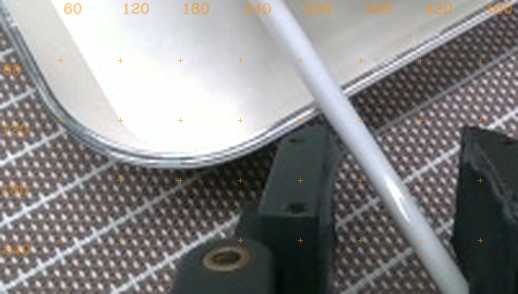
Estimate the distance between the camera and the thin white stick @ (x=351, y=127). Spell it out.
four inches

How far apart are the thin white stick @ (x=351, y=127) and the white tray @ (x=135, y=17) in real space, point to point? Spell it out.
three inches

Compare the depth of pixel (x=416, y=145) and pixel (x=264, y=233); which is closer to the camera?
pixel (x=264, y=233)

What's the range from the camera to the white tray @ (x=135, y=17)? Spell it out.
five inches

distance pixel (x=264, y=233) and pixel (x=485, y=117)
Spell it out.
three inches

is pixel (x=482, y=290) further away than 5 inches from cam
no

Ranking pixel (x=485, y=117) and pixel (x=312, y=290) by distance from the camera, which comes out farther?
pixel (x=485, y=117)

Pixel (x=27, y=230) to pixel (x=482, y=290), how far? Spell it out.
four inches

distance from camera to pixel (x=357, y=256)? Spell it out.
four inches

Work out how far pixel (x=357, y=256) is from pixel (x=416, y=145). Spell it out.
one inch

